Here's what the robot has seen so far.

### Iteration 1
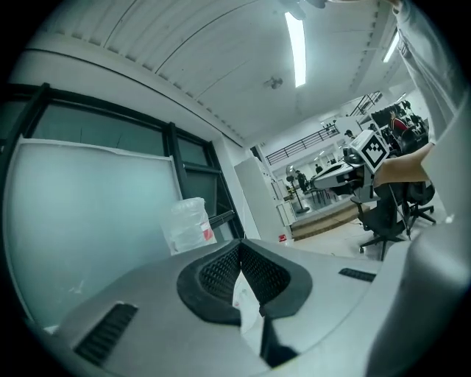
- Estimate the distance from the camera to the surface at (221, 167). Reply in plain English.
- That's 2.14m.
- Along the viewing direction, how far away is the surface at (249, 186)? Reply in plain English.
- About 1.92m.
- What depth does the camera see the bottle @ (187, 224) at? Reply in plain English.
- 0.55m.

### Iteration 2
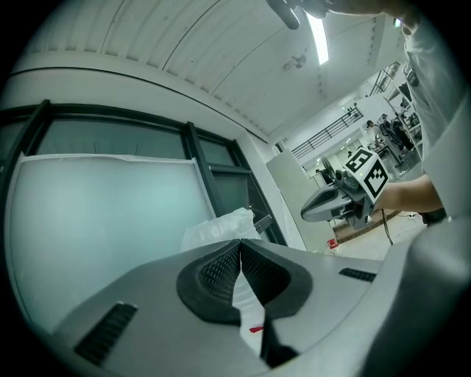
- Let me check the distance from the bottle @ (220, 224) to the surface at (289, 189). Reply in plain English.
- Approximately 1.42m.
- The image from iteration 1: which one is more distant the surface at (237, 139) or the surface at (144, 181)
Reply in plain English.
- The surface at (237, 139).
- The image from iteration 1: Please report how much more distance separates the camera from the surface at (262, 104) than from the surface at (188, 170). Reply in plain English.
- The surface at (262, 104) is 0.57m farther back.
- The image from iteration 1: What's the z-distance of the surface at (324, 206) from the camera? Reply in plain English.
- Looks like 2.63m.
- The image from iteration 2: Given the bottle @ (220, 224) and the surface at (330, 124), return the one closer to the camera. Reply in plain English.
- The bottle @ (220, 224) is closer.
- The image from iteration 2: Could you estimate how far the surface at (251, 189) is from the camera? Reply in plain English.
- Somewhere near 1.80m.
